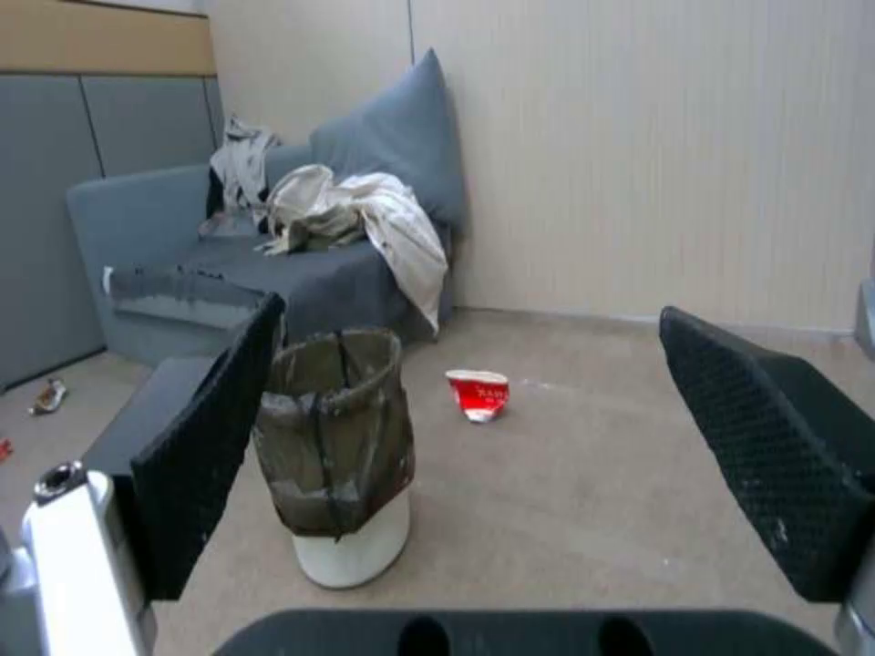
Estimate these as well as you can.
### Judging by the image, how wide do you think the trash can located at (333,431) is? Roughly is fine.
22 cm

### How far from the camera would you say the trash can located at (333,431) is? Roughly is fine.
61 cm

